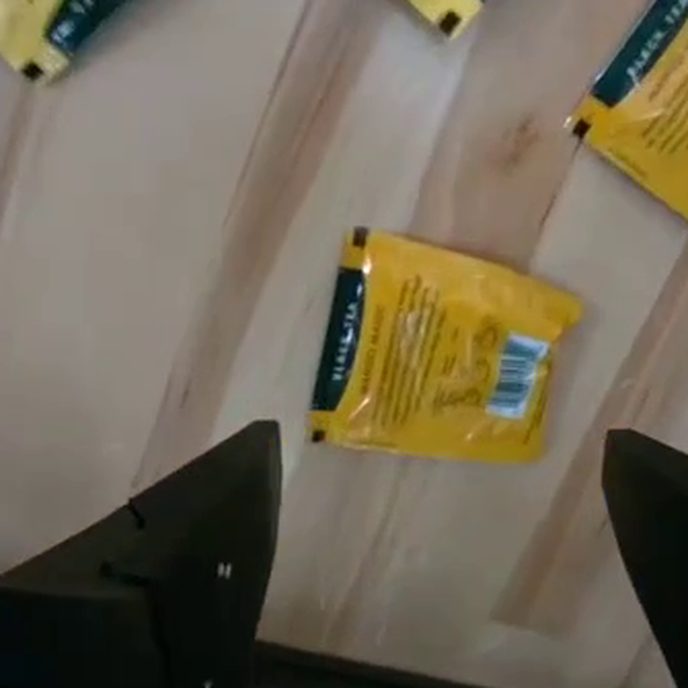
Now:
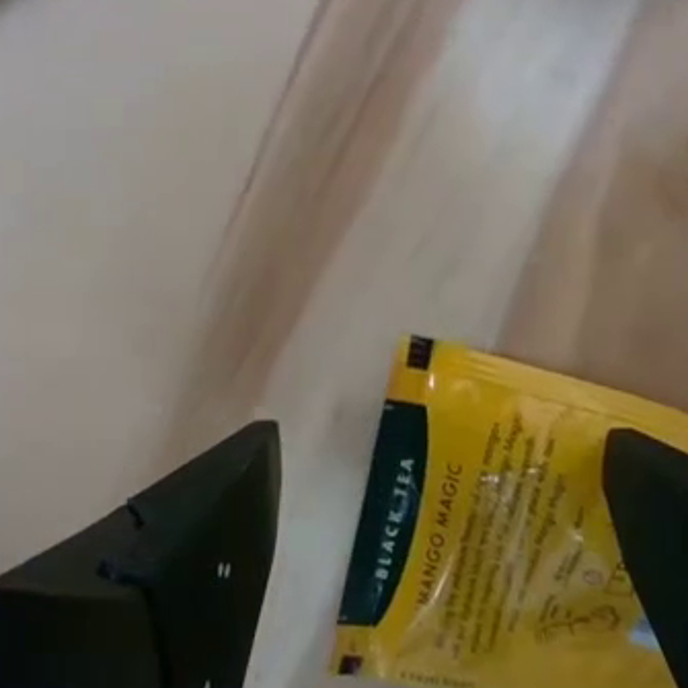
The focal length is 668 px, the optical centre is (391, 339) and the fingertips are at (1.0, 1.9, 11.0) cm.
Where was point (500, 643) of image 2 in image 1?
[410, 417]
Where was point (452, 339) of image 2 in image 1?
[380, 229]
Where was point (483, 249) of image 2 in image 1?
[393, 186]
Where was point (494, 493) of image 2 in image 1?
[405, 323]
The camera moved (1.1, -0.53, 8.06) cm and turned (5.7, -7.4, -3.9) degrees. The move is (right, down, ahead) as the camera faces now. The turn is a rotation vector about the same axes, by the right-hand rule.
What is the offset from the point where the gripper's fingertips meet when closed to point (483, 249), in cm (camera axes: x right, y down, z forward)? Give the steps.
Match in image 1: (393, 186)
Lens distortion: small
Without the rotation = (393, 186) rotated by (-5.7, 7.4, 3.9) degrees = (487, 257)
Parallax in y = 257 - 249 = 8 px, too small to triangulate
Depth ≈ 11.0 cm
Right of the camera = (x - centre x) × depth / focal length = (483 - 391) × 11.0 / 668 = 1.5 cm
Down from the camera = (y - centre y) × depth / focal length = (249 - 339) × 11.0 / 668 = -1.5 cm
Offset = (right, down, depth) - fingertips = (1.5, -1.5, 11.0) - (1.0, 1.9, 11.0) = (0.5, -3.4, 0.0) cm
Would the fingertips close on that exact spot? no
